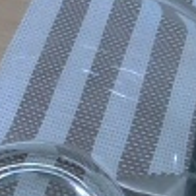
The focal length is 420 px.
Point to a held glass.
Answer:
(55,78)

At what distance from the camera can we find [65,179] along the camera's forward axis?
0.145 meters

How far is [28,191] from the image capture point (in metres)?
0.140

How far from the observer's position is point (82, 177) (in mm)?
146

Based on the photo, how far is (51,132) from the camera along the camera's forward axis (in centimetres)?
14.5

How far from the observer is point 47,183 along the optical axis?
0.143 meters

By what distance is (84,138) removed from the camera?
0.145m

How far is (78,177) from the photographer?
0.478 feet
